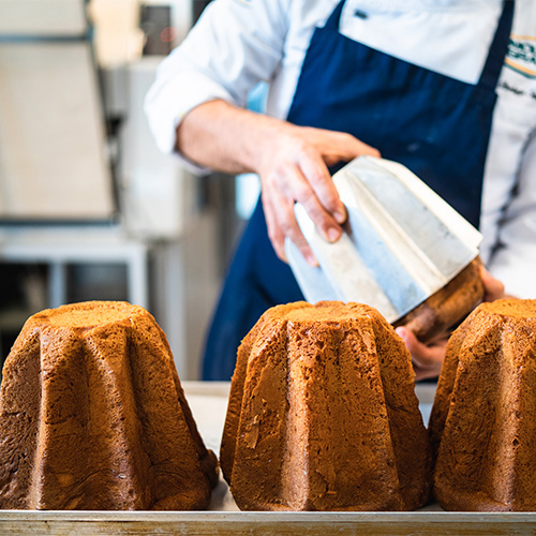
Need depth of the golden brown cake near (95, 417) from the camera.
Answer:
37.2 inches or so.
